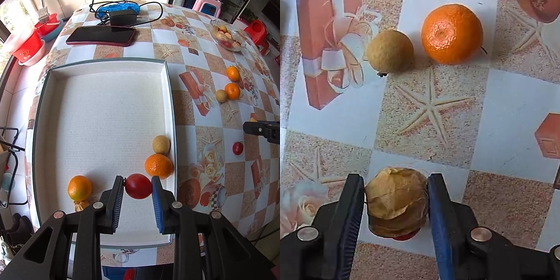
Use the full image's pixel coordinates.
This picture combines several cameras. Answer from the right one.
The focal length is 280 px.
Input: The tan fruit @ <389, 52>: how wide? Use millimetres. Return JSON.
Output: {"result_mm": 27}
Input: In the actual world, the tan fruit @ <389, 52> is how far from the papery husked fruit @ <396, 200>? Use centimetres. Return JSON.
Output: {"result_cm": 8.4}
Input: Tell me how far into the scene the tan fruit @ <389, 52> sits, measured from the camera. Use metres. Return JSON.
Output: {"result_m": 0.154}
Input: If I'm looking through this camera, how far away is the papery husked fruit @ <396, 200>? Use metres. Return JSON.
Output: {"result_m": 0.106}
